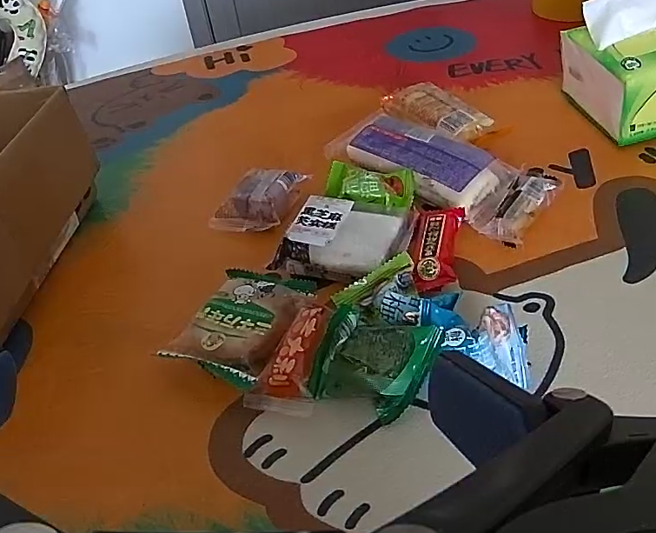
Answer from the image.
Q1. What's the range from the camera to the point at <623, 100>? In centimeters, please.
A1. 42.5

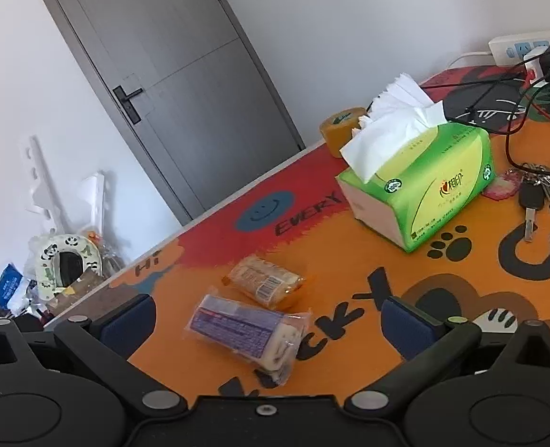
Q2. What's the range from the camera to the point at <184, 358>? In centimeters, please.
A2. 32.7

